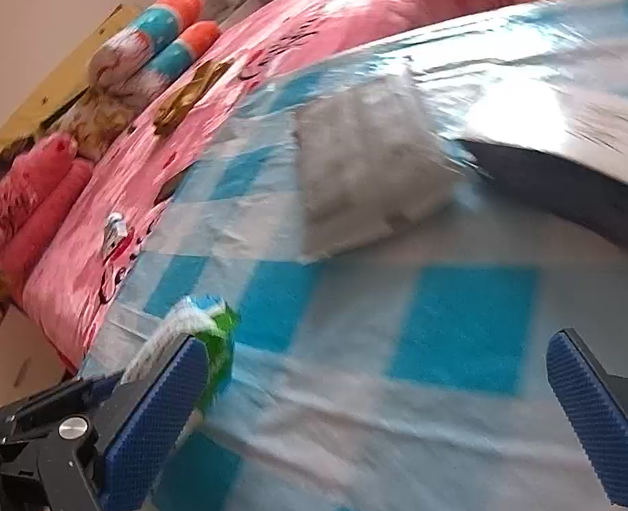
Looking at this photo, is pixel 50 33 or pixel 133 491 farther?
pixel 50 33

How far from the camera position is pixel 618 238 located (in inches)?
5.09

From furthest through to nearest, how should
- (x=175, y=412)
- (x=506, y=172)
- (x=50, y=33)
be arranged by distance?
(x=50, y=33)
(x=506, y=172)
(x=175, y=412)

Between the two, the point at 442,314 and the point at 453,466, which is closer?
the point at 453,466

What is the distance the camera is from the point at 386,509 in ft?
0.441

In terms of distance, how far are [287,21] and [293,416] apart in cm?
127.9

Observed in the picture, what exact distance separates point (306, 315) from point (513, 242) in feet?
0.353

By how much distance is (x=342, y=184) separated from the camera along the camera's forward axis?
0.715 feet

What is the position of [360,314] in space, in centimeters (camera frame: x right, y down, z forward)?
(2.1, 2.7, 19.5)

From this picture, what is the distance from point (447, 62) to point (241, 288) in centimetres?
21.6

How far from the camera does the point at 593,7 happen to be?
0.711ft

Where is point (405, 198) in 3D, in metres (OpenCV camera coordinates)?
(0.044, -0.027, 0.198)

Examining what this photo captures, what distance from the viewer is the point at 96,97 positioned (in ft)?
6.341

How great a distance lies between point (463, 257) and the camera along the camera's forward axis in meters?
0.178

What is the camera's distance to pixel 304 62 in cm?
75.2

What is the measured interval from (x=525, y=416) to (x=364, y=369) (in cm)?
7.3

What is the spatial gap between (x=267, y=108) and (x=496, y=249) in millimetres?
315

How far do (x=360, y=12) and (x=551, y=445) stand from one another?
0.865 meters

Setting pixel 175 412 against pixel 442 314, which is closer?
pixel 175 412

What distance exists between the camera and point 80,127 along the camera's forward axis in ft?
6.007

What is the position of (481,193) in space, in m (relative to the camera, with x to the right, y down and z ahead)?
(0.081, -0.030, 0.192)

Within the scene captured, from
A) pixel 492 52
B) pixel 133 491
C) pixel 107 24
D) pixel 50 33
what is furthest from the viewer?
pixel 107 24

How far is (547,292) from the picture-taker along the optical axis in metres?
0.145
